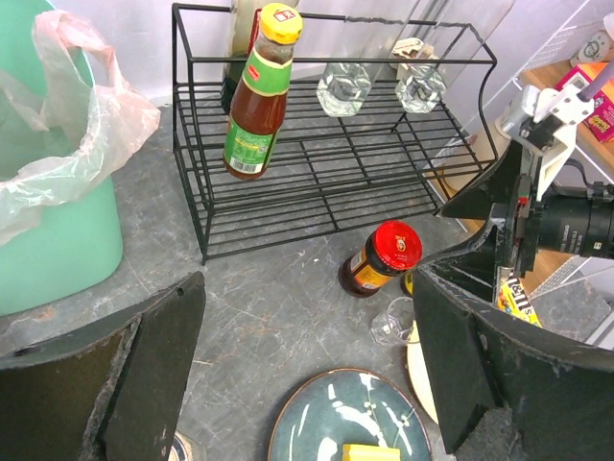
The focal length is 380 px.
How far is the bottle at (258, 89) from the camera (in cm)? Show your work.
Actual size: about 4.4 cm
Opposite edges: (239, 83), (286, 99)
Apparent size = sqrt((286 - 239)^2 + (99 - 83)^2) = 50 px
Distance from the camera = focal length * actual size / apparent size = 380 * 4.4 / 50 = 33.4 cm
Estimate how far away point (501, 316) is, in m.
0.097
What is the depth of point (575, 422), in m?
0.060
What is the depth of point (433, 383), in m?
0.123
